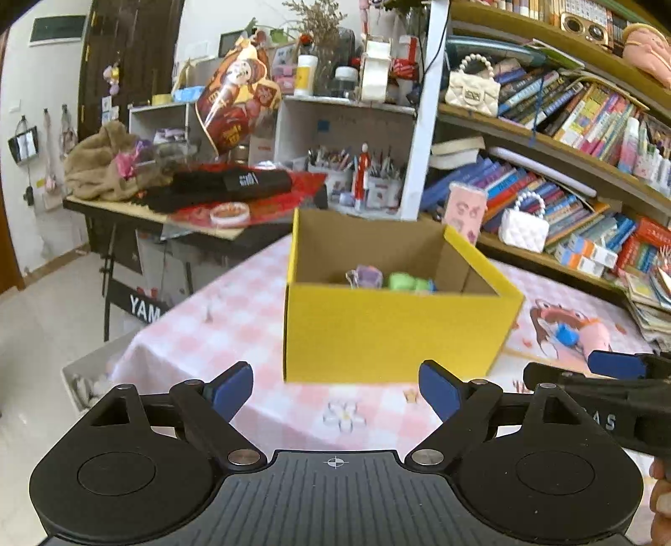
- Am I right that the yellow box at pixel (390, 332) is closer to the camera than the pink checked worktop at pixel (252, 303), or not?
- Yep
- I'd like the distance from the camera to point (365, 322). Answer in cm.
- Roughly 27.4 cm
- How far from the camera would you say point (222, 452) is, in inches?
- Roughly 2.4 in
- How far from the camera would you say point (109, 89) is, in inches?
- Roughly 47.7 in
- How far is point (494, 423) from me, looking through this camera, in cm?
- Roughly 8.2 cm
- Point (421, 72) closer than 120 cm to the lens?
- Yep
